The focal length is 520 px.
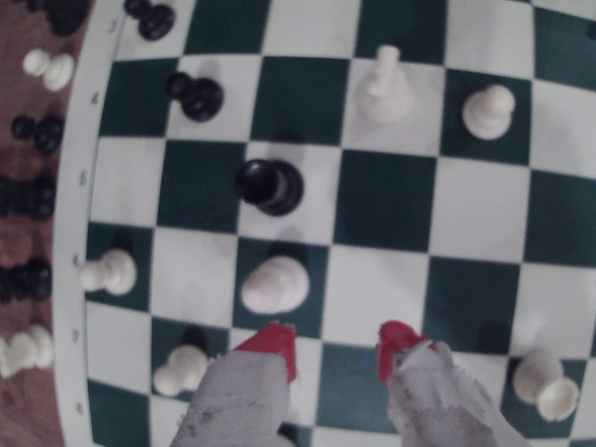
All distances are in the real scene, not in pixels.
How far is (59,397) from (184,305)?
96mm

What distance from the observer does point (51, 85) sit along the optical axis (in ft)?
0.729

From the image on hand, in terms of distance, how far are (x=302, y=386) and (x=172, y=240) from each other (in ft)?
0.264

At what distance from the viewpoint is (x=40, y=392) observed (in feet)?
0.736

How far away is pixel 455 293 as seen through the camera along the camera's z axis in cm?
18.6

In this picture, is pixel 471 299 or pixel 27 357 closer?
pixel 471 299

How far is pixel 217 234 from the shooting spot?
0.675 feet

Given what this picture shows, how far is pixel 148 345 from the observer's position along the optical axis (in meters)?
0.210

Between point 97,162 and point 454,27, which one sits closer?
point 454,27

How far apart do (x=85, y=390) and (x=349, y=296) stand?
13.8 cm

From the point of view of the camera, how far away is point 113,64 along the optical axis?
0.720 feet

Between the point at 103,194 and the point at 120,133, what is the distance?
1.13 inches

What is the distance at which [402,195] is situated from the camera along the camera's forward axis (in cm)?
19.2

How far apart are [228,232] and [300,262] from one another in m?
0.032

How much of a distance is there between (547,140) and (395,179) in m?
0.065

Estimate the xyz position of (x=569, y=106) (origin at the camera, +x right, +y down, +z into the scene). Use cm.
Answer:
(11.0, -4.9, 17.9)

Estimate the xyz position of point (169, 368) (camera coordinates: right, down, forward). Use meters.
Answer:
(-0.049, 0.054, 0.181)

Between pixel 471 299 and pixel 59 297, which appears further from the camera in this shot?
pixel 59 297

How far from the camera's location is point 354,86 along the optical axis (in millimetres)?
197

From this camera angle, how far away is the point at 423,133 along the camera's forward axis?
19.1 cm

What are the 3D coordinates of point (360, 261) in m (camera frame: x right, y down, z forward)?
(0.024, 0.014, 0.194)
